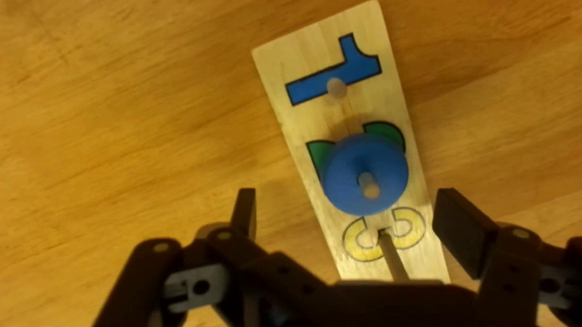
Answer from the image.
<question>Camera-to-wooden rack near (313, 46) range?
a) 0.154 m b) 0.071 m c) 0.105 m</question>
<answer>a</answer>
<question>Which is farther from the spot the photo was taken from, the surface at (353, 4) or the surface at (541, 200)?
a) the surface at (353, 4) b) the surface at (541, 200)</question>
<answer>b</answer>
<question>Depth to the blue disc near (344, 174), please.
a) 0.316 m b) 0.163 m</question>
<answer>b</answer>
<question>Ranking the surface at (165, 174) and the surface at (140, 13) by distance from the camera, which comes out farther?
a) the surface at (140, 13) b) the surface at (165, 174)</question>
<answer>b</answer>
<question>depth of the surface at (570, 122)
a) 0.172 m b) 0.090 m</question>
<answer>a</answer>
